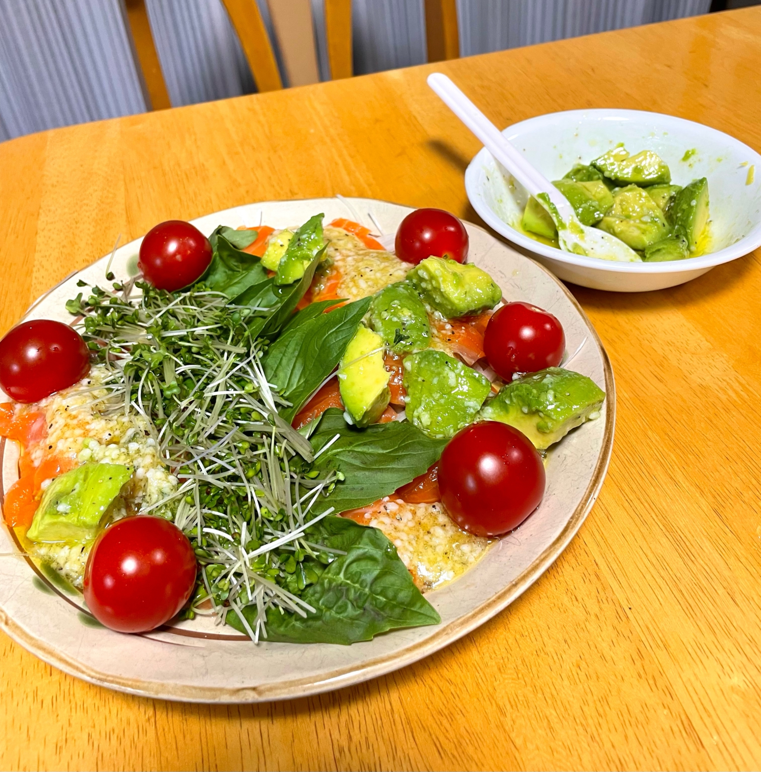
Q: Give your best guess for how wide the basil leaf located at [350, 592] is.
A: Looks like 0.038 metres.
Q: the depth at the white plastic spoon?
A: Looks like 0.412 metres.
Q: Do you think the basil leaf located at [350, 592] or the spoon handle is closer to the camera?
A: The basil leaf, by the look of it.
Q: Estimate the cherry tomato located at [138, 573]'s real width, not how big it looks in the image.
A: That'd be about 0.031 metres.
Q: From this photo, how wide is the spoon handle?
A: 0.009 metres, roughly.
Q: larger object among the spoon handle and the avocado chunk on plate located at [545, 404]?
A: The spoon handle comes out bigger.
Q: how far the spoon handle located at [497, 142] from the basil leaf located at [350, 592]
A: Estimated: 0.231 metres.
